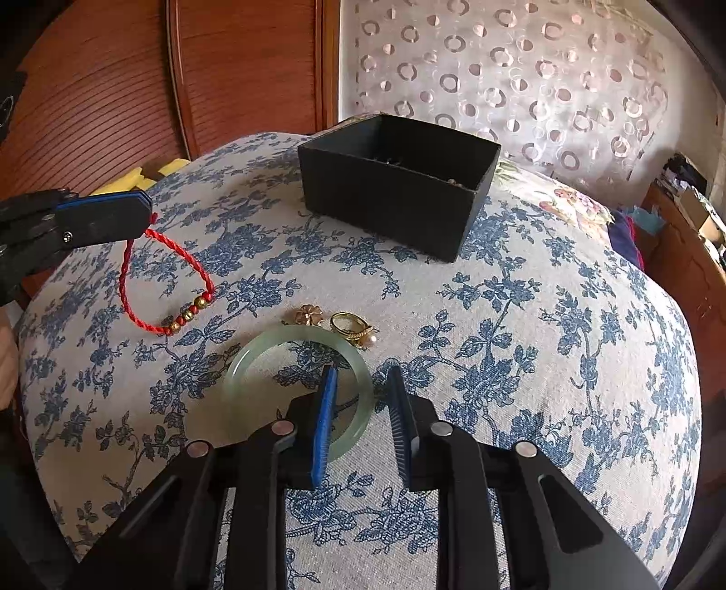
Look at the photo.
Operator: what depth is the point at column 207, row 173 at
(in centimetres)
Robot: 28.2
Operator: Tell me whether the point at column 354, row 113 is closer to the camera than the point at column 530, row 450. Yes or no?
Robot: no
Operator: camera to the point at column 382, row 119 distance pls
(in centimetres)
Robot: 23.8
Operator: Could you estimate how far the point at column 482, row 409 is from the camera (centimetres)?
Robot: 12.0
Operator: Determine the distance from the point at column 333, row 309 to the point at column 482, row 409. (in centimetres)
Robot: 9.6
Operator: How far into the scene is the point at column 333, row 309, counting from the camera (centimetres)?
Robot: 15.6
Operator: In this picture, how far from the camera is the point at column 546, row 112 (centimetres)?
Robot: 119.0
